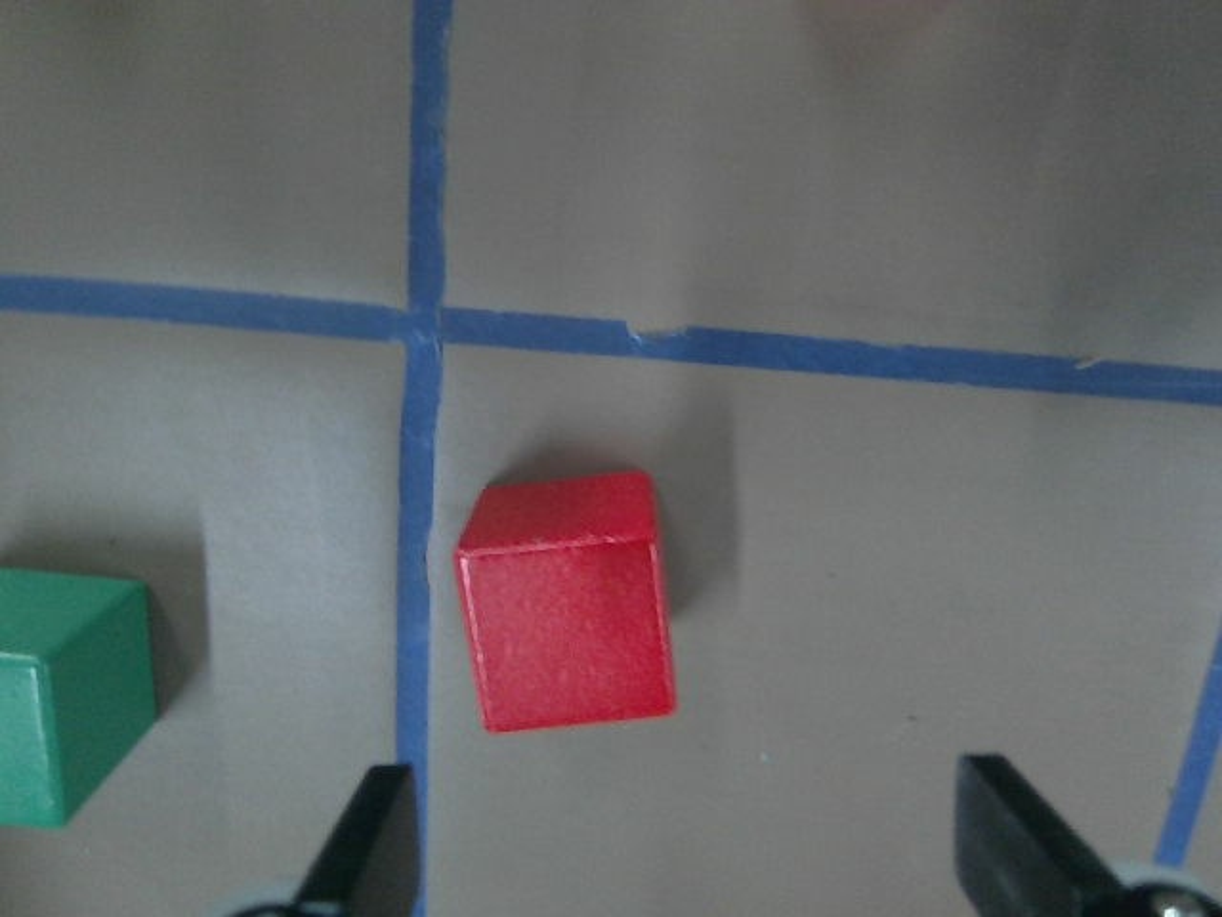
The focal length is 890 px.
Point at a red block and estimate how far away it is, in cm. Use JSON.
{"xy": [558, 562], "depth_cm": 20.8}
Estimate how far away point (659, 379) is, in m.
0.244
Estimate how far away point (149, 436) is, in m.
0.248
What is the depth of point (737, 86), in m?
0.223
